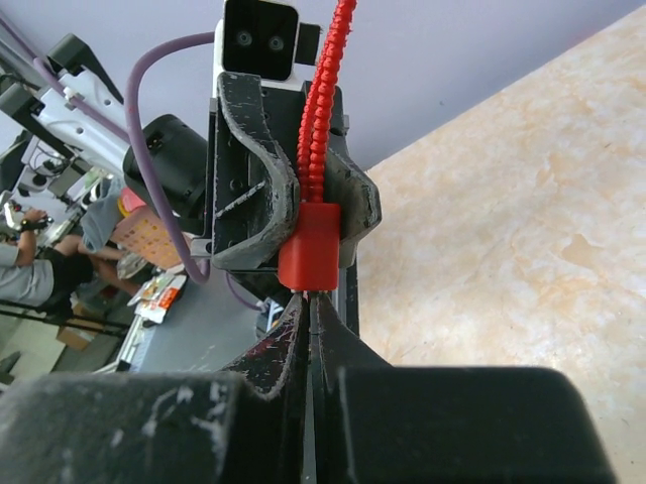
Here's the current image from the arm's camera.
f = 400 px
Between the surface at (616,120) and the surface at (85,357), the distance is 4063 mm.
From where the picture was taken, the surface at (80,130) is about 365 mm away.
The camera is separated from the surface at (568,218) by 388 mm.
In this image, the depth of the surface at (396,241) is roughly 531 mm.
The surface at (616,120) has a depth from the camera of 422 mm.
